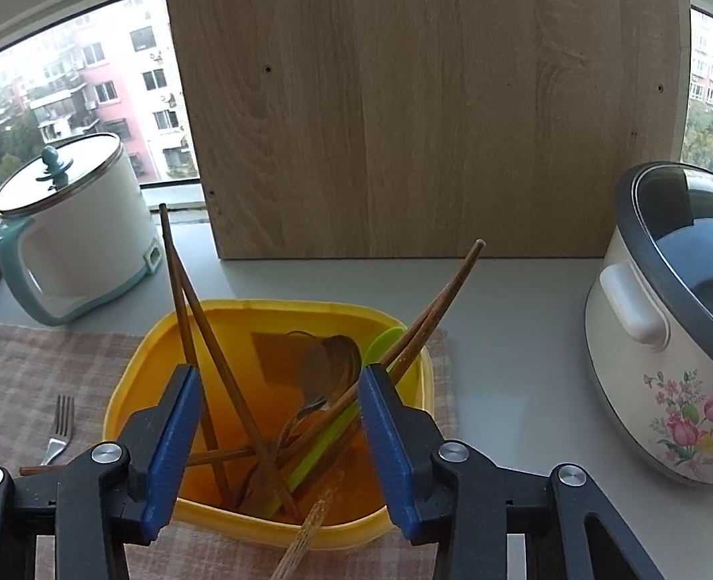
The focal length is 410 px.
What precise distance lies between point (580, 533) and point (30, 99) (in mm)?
724

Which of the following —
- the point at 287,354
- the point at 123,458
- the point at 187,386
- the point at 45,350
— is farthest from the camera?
the point at 45,350

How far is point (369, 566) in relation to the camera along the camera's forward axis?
23.0 centimetres

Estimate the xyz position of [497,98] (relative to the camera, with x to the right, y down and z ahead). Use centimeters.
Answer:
(13.9, -17.4, 34.2)

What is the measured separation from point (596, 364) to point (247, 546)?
11.61 inches

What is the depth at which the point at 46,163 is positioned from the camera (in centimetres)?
33.4

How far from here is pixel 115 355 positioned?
35.5 cm

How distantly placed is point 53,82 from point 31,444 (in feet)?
1.611

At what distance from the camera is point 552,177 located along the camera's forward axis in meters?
0.385

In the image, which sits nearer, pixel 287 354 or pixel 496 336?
pixel 287 354

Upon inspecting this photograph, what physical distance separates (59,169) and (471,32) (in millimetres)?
436

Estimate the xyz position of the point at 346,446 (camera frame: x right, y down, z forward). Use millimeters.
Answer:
(-3, 86, 215)

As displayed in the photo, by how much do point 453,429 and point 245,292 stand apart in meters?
0.249

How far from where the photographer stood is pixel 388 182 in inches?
15.64

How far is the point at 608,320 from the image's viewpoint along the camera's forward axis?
27.6 cm

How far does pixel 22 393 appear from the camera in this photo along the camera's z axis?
31.3cm

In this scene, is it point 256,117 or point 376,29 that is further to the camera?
point 256,117

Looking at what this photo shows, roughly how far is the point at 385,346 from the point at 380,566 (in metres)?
0.158

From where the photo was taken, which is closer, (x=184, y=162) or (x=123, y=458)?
(x=123, y=458)

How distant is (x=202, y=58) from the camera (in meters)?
0.323

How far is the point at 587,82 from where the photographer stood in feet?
1.059

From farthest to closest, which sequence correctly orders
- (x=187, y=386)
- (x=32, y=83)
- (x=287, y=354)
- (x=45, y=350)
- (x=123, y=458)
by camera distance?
(x=32, y=83) > (x=45, y=350) > (x=287, y=354) > (x=187, y=386) > (x=123, y=458)

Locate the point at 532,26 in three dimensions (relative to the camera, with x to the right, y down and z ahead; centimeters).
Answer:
(17.4, -23.2, 29.7)
